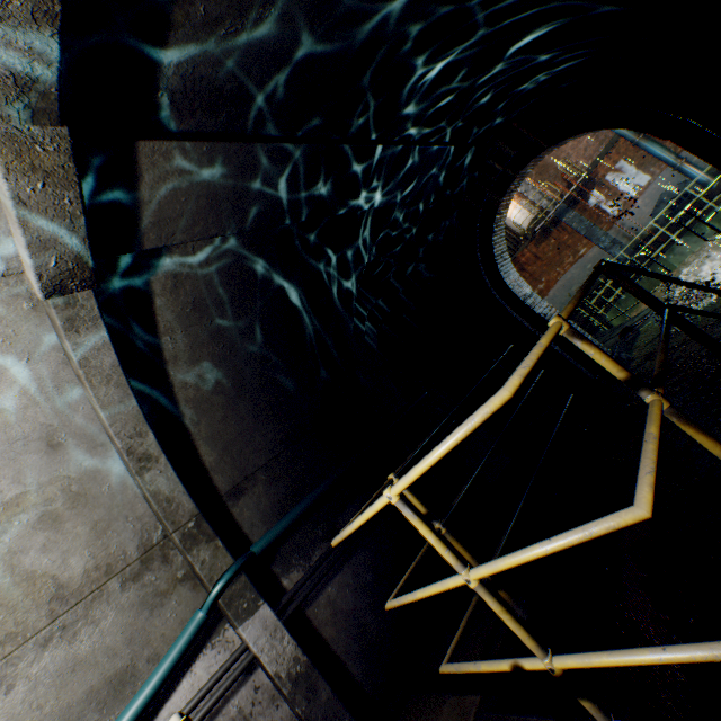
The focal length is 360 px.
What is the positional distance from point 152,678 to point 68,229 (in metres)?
3.08

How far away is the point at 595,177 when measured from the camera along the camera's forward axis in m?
17.6

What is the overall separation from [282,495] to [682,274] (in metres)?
18.1

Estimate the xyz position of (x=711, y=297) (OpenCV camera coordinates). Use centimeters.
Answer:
(702, -125, 721)

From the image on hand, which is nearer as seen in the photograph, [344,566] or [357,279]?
[344,566]

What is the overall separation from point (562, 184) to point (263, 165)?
20308 millimetres

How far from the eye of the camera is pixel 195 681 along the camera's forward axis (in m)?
2.74

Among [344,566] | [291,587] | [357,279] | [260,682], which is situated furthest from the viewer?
[357,279]

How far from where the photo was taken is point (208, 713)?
8.75 ft

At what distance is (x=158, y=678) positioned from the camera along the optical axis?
101 inches

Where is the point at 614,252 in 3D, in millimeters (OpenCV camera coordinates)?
(12486, -5288, 17719)

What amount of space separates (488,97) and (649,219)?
17389mm

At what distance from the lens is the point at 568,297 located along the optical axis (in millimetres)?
18375

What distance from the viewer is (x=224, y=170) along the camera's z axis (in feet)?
9.20

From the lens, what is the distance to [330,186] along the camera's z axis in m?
3.86

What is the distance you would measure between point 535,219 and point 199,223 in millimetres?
20090

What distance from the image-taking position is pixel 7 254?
214cm

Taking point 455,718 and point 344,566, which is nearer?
point 455,718

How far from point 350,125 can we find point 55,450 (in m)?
3.86

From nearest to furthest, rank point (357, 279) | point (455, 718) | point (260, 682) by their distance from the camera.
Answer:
point (455, 718)
point (260, 682)
point (357, 279)

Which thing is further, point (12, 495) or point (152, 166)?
point (12, 495)

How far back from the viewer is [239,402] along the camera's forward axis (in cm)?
392

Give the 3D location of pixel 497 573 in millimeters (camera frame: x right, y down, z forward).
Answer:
(1201, 1873, 3162)
